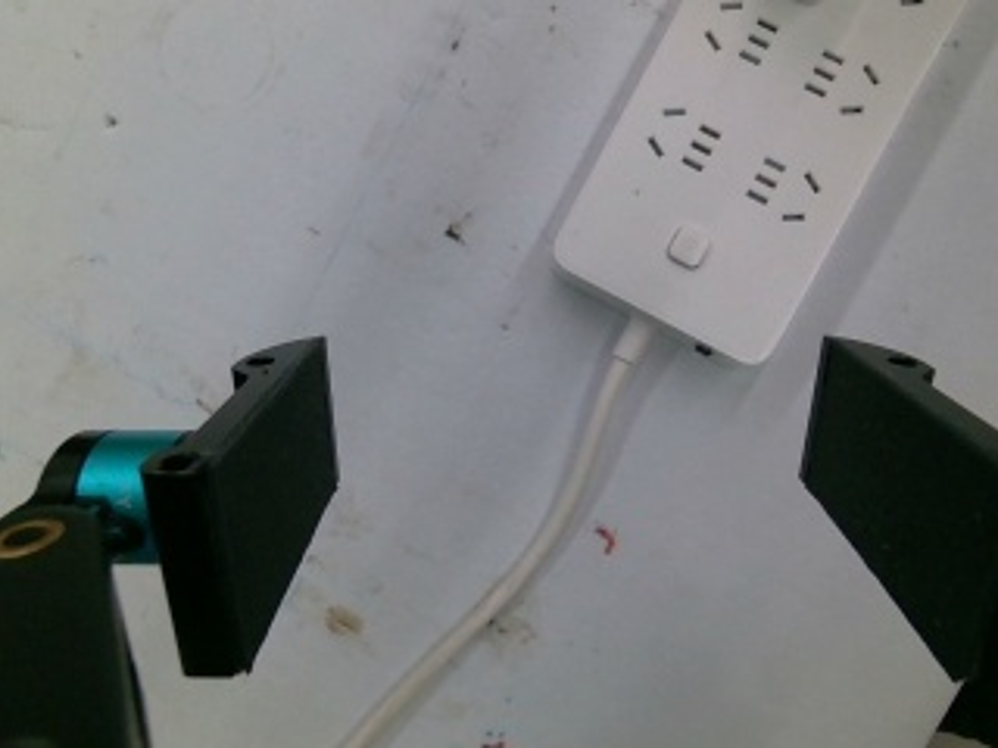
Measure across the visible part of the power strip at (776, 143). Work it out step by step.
Actual span ≈ 8.5 cm
Endpoints: (647, 73), (860, 190)
Apparent span = √((860 − 647)² + (190 − 73)²) = 243 px
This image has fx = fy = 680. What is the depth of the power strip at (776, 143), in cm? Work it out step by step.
Distance = focal length × actual span / apparent span = 680 × 8.5 / 243 = 23.8 cm
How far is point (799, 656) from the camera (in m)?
0.264
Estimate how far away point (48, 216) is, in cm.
28.6
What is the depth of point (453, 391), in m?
0.273
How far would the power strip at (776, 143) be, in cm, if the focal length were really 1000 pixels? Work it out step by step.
Distance = focal length × actual span / apparent span = 1000 × 8.5 / 243 = 35.0 cm
